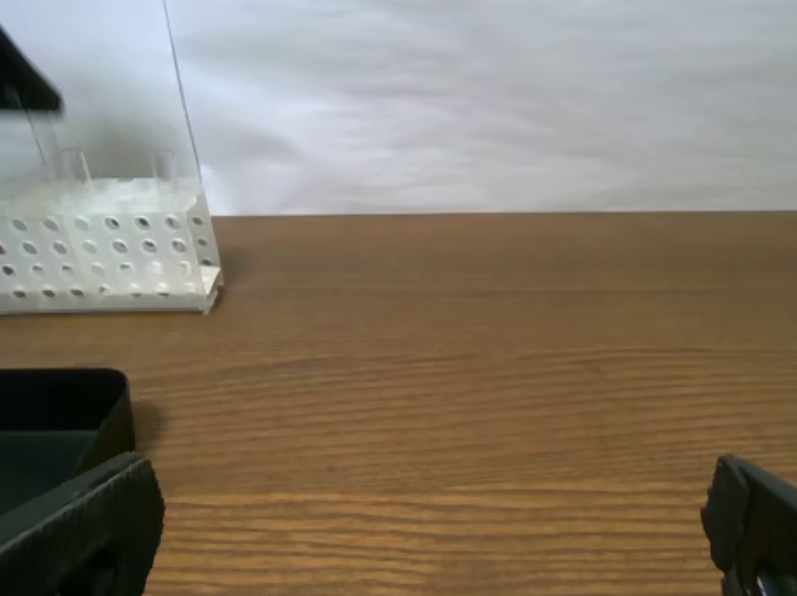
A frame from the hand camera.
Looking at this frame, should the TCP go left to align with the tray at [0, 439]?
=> Yes.
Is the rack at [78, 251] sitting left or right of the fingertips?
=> Left.
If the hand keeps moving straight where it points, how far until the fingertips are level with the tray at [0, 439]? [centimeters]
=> Roughly 15.0 centimeters.
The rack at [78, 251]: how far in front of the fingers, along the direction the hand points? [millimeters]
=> Roughly 295 millimeters.
